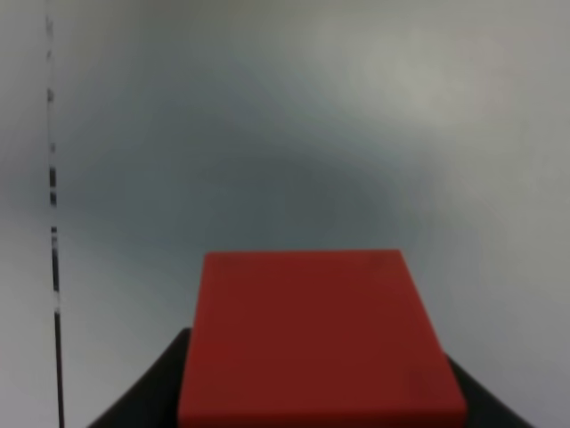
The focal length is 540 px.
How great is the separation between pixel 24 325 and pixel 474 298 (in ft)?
0.577

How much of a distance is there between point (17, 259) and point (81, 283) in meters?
0.025

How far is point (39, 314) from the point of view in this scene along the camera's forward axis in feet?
0.704

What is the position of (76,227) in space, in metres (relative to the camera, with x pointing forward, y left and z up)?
(0.206, 0.079, -0.006)

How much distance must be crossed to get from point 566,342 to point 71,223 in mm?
194

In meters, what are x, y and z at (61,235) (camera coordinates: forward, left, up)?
(0.208, 0.084, -0.009)

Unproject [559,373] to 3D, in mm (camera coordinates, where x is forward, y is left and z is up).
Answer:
(215, -108, -64)

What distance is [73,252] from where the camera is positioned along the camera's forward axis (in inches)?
8.23

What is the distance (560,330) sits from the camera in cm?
21.0

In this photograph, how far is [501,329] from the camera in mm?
212

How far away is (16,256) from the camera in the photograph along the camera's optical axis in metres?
0.209

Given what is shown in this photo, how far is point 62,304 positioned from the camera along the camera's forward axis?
0.215 meters

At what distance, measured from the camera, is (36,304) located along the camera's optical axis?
0.701ft

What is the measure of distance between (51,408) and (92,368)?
0.082 feet

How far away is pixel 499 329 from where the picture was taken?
212 mm

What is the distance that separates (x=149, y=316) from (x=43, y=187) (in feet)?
0.205

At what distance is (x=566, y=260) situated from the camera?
0.202 m
